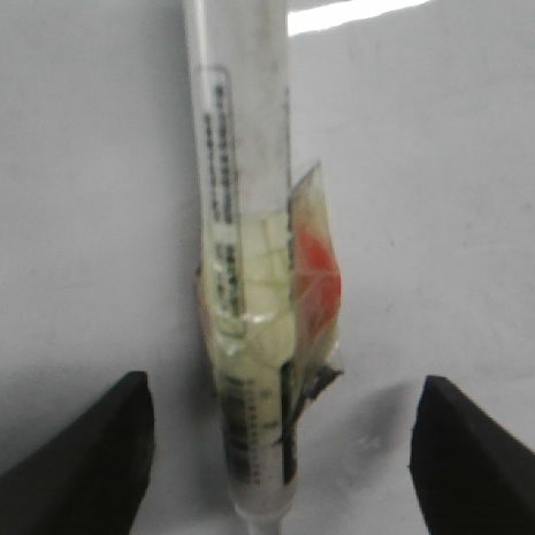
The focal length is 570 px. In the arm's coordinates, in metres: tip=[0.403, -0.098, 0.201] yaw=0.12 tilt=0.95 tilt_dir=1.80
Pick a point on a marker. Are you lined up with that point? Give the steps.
Marker: pixel (244, 266)
Where the gripper would land, going straight down: (284, 414)
Gap right in the image ≈ -0.002 m
Gap up in the image ≈ 0.013 m
Image right, in the arm's axes = (cos(yaw), sin(yaw)) = (cos(0.12), sin(0.12)) = (0.993, 0.120)
Image up, in the arm's axes = (-sin(yaw), cos(yaw)) = (-0.120, 0.993)
Move = gap right × image right + gap up × image up = -0.002 × (0.993, 0.120) + 0.013 × (-0.120, 0.993) = (-0.004, 0.013) m
Target = tip + move = (0.403, -0.098) + (-0.004, 0.013) = (0.399, -0.085) m
Distance to move = √((-0.004)² + 0.013²) = 0.014 m
Lined up (within 0.02 m)? 0.014 < 0.02, so yes
